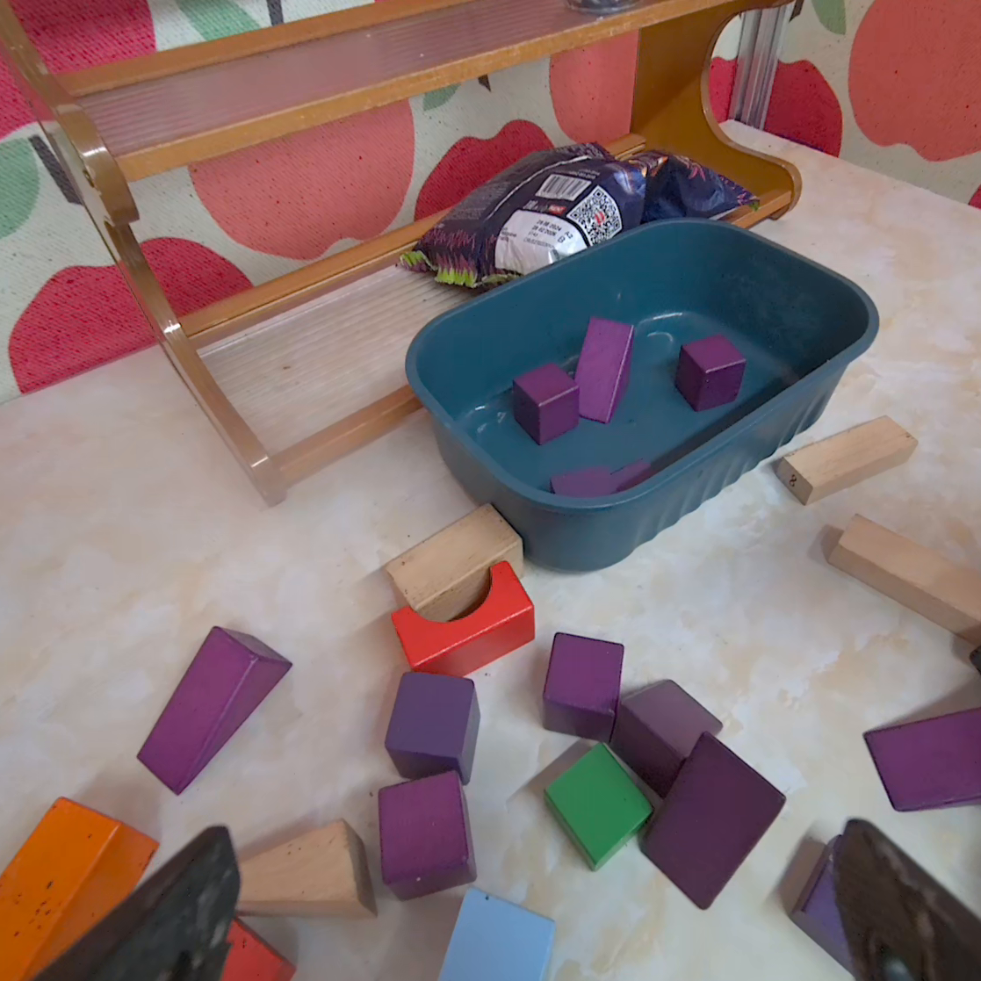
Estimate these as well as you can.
Cutting away the image from the top down, is the red arch gone before the light-blue block at (x=494, y=948)?
Yes.
To push the orange block at (x=39, y=899) aside, should the gripper travel along the left or right part of the frame?
Left.
Would pushing the orange block at (x=39, y=899) to the right, as seen from the camera, move it toward the light-blue block at (x=494, y=948)?
Yes.
